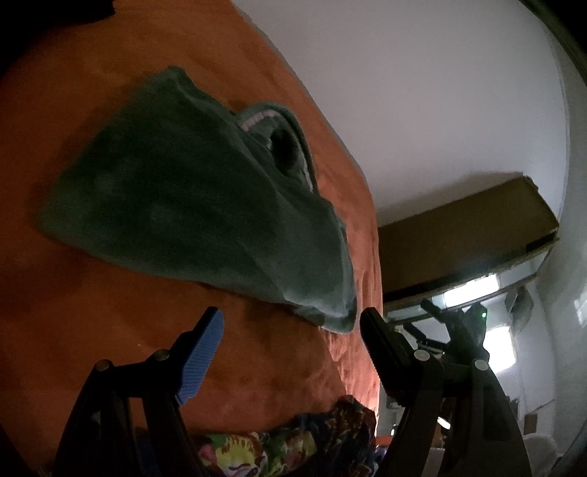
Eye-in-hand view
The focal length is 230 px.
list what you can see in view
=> Dark green fabric, a reddish-brown surface, multicolored patterned cloth, dark gripper fingers, a pale wall, a brown boxy piece and bright light at the right.
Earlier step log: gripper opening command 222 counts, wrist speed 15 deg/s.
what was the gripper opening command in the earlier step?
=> 222 counts
What distance separates the spot at (374, 127) from the camera?
=> 1.111 metres.
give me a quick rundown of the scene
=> A dark green piece of fabric, apparently a garment, lies on a reddish-brown surface. Dark gripper fingers come in from the bottom edge, with some multicolored patterned cloth between them. A pale wall, a brown boxy piece and some bright light are in the background on the right.
Estimate the camera's range to the spot at (313, 300).
=> 0.349 metres.
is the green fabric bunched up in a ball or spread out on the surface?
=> It's spread out mostly flat on the surface, with a few folds and creases.
